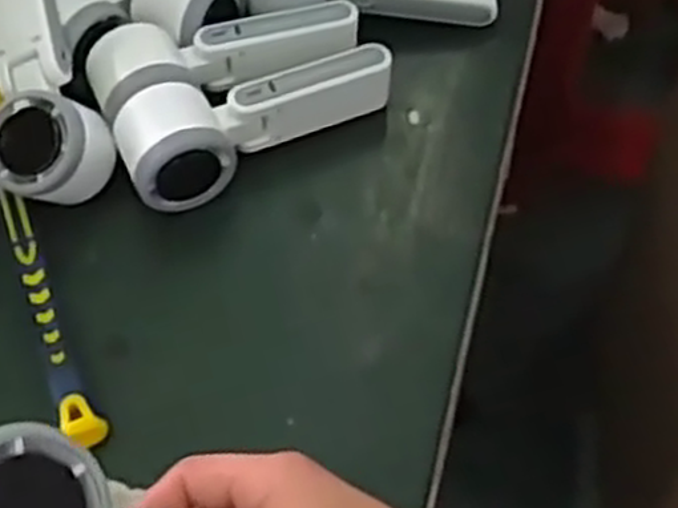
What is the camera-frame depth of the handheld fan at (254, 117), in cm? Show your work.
Edges: (116, 144), (390, 91)
Physical size across the line of sight ≈ 16.6 cm
Size in pixels = √((390 - 116)² + (144 - 91)²) = 279 px
Focal length ≈ 1000 px
Depth = focal length · physical size / size in pixels = 1000 · 16.6 / 279 = 59.5 cm
